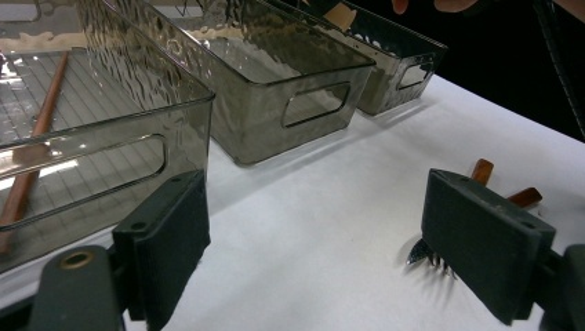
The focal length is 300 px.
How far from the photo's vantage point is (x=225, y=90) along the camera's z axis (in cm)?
22.2

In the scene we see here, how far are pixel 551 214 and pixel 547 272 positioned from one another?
12.32 inches

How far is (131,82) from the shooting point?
268mm

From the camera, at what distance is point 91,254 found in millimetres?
62

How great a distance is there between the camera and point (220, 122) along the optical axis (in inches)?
9.68

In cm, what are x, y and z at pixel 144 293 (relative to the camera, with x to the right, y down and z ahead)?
(-3.3, 2.8, 6.6)

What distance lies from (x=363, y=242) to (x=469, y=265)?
0.458 ft

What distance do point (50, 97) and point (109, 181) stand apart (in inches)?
4.41

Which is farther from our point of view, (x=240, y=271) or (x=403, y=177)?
(x=403, y=177)

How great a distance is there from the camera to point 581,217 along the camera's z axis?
0.306 m

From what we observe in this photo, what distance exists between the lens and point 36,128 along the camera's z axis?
217 mm

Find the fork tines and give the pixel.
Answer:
(431, 258)

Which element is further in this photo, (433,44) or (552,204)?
(433,44)

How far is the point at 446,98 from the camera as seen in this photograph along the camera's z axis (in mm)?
475

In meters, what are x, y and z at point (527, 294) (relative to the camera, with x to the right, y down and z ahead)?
(0.054, 0.029, 0.068)

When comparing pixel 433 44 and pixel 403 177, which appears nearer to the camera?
pixel 403 177

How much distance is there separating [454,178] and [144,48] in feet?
0.763

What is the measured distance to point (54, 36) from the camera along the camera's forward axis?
312mm
